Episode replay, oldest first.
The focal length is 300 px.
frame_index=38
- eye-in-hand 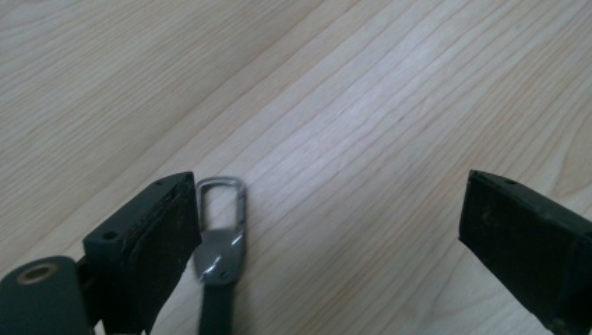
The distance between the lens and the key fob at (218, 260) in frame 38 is 120 mm.
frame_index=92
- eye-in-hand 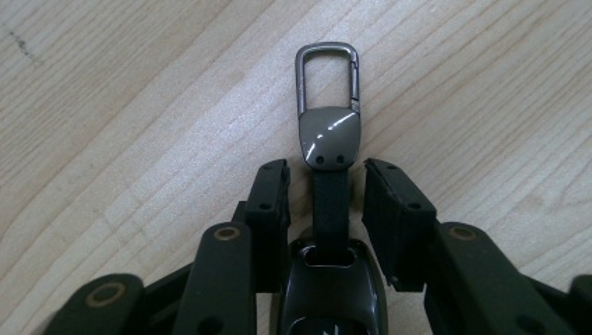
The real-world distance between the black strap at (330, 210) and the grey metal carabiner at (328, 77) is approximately 48 mm.
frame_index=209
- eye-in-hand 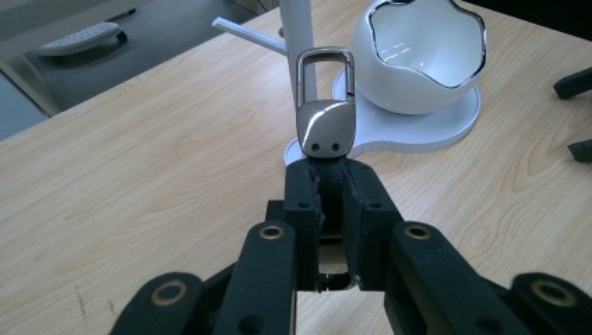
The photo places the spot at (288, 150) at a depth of 316 mm.
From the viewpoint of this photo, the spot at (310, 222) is 80 mm away.
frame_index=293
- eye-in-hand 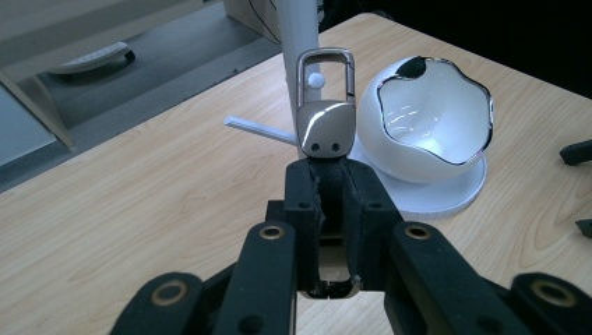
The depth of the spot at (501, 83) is 444 mm.
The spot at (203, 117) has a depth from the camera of 443 mm.
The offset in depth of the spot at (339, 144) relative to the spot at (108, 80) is -1419 mm.
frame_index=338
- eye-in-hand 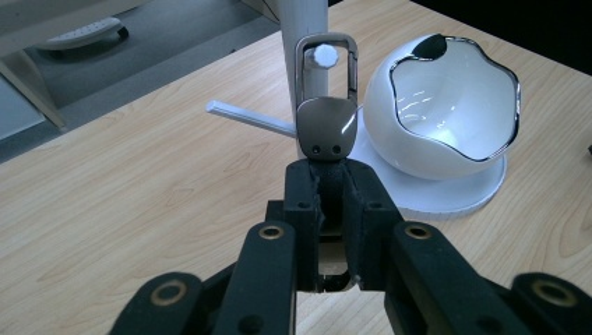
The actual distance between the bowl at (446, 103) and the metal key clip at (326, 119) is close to 250 mm.
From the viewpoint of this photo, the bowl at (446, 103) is 313 mm away.
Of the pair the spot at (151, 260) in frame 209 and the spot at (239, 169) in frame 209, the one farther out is the spot at (239, 169) in frame 209.
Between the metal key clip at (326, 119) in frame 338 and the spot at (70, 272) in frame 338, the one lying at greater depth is the spot at (70, 272) in frame 338.
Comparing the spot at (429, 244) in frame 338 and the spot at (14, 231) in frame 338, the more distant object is the spot at (14, 231) in frame 338.
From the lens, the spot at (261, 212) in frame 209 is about 289 mm away.
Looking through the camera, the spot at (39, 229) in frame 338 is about 302 mm away.
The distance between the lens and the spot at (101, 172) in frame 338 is 340 mm.
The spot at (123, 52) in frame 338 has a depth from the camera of 1492 mm.
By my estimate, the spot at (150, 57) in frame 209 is 1497 mm from the camera.
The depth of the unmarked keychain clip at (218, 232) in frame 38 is 123 mm.
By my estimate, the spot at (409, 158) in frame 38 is 128 mm from the camera.
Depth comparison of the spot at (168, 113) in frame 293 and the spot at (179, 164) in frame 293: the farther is the spot at (168, 113) in frame 293.
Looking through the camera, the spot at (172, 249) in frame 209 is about 275 mm away.
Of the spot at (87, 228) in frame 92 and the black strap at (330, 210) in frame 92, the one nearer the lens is the black strap at (330, 210) in frame 92.
